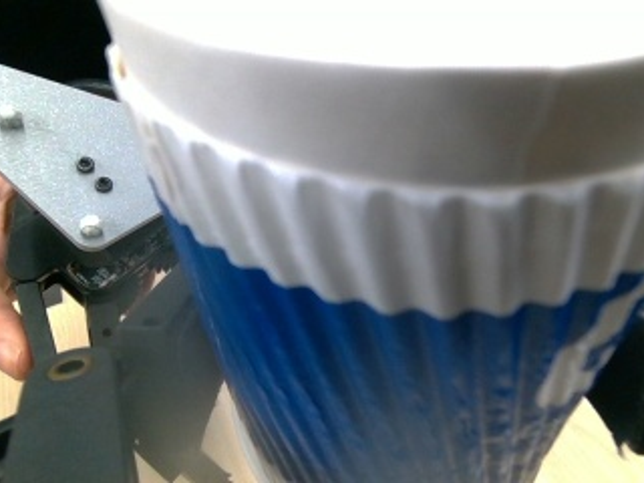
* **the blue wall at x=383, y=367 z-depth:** 53 mm.
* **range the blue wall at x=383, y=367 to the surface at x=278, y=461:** 34 mm.
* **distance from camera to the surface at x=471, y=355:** 51 mm.
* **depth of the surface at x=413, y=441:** 61 mm.
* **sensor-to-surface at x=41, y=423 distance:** 55 mm.
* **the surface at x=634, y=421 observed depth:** 72 mm.
